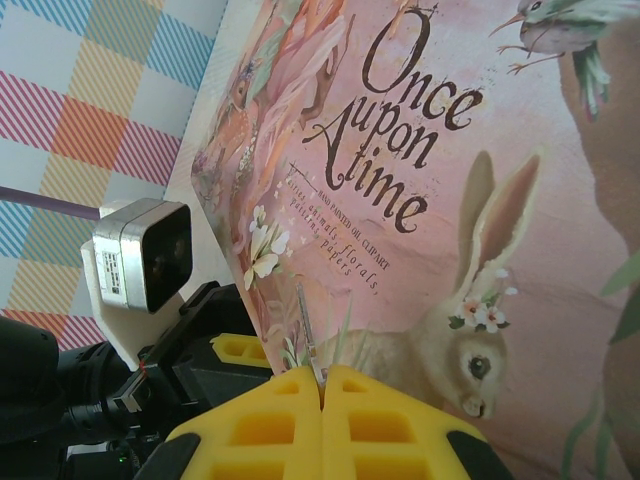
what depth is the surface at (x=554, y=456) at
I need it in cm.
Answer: 7.4cm
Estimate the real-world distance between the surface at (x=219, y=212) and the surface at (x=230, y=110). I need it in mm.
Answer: 62mm
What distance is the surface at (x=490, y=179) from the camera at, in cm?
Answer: 9.6cm
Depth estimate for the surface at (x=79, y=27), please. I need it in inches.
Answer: 22.2in
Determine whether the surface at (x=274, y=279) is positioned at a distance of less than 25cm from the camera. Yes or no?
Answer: Yes
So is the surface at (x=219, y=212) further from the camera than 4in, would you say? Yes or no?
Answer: Yes
